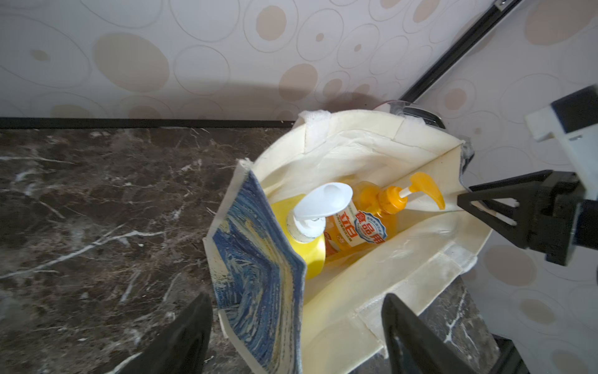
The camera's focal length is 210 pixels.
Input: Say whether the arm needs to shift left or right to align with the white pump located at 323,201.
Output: right
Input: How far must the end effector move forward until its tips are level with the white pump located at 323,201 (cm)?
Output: 7
